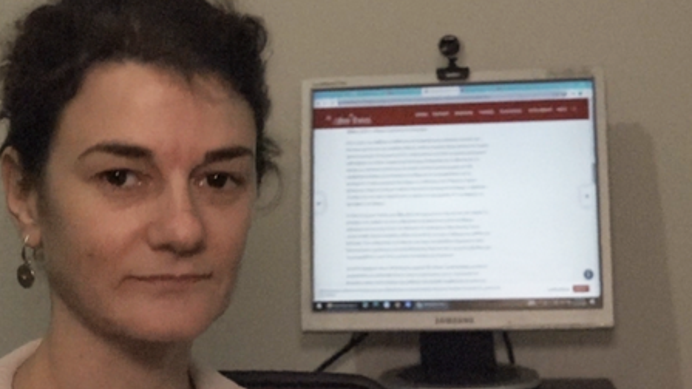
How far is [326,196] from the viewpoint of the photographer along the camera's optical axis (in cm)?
149

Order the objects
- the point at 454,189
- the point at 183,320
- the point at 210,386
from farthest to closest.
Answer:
the point at 454,189
the point at 210,386
the point at 183,320

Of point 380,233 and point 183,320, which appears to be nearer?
point 183,320

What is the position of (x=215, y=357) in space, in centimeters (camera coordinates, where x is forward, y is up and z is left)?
(163, -29, 23)

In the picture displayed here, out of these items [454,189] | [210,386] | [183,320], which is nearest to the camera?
[183,320]

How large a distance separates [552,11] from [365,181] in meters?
0.45

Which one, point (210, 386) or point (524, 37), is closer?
point (210, 386)

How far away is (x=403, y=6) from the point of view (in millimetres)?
1620

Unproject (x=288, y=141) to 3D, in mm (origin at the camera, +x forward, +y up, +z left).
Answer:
(1630, 94, 103)

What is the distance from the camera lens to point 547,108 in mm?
1480

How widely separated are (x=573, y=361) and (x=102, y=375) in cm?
98

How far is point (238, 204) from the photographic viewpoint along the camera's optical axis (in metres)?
0.87

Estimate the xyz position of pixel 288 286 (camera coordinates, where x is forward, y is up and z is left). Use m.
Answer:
(1.63, -0.16, 0.10)

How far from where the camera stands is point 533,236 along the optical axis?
1.46 metres

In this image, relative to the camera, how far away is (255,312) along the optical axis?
5.37 feet

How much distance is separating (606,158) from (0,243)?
1.07 m

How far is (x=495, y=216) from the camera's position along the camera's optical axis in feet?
4.81

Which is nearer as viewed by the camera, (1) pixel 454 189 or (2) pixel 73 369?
(2) pixel 73 369

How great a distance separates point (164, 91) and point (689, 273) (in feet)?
3.56

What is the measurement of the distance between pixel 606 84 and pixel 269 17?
59 cm

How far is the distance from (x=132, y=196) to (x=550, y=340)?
3.26 ft

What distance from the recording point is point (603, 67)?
159 cm

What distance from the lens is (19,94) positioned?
0.87m
